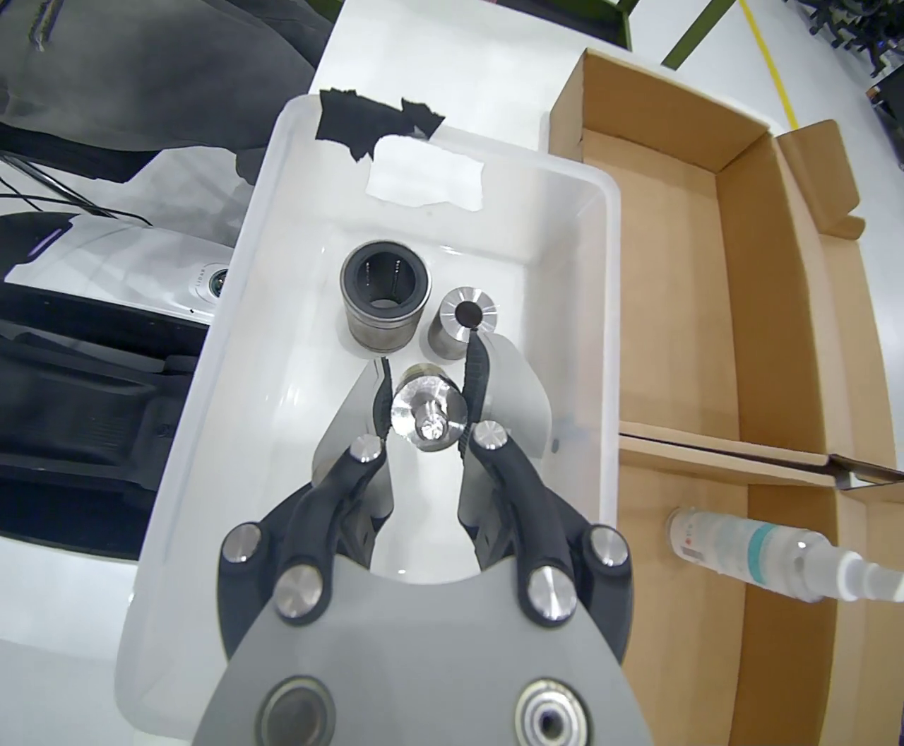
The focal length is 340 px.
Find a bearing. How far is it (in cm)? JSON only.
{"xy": [385, 286], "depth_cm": 23.5}
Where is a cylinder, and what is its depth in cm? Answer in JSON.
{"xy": [462, 321], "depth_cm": 22.1}
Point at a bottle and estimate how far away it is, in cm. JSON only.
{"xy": [756, 547], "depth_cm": 19.0}
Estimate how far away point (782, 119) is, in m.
1.56
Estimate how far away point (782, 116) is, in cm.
156.3
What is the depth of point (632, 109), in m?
0.31
